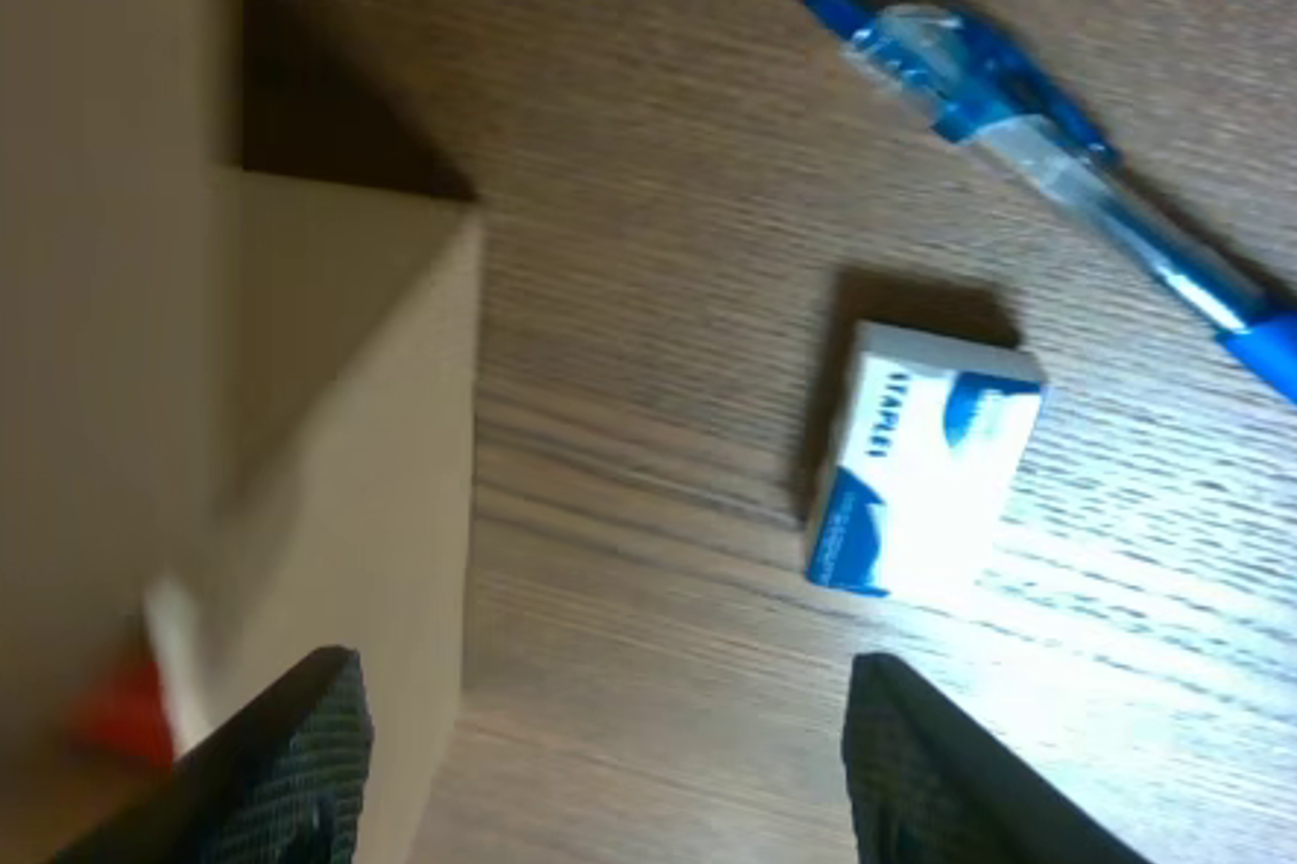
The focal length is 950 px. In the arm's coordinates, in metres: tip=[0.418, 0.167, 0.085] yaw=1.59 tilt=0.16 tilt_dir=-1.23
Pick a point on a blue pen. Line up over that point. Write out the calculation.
Blue pen: pixel (952, 65)
Where the gripper would land: (686, 301)
Offset right in the picture ≈ 0.039 m
Offset up in the picture ≈ 0.046 m
Picture right, in the arm's axes = (cos(yaw), sin(yaw)) = (cos(1.59), sin(1.59)) = (-0.019, 1.000)
Picture up, in the arm's axes = (-sin(yaw), cos(yaw)) = (-1.000, -0.019)
Move = offset right * picture right + offset up * picture up = 0.039 * (-0.019, 1.000) + 0.046 * (-1.000, -0.019) = (-0.047, 0.038) m
New position = tip + move = (0.418, 0.167) + (-0.047, 0.038) = (0.371, 0.205) m
Length of the move = sqrt((-0.047)^2 + 0.038^2) = 0.060 m
Lined up already (within 0.02 m)? 0.060 >= 0.02, so no
